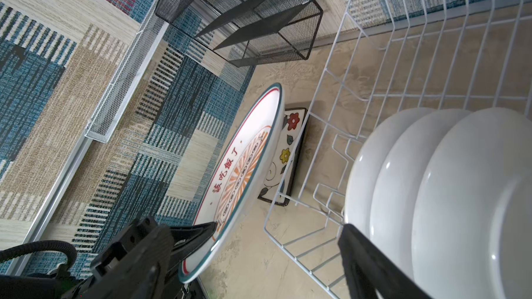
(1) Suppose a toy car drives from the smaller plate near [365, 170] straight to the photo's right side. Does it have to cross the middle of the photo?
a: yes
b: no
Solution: b
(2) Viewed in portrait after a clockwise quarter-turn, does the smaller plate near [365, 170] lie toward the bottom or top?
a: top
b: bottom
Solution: b
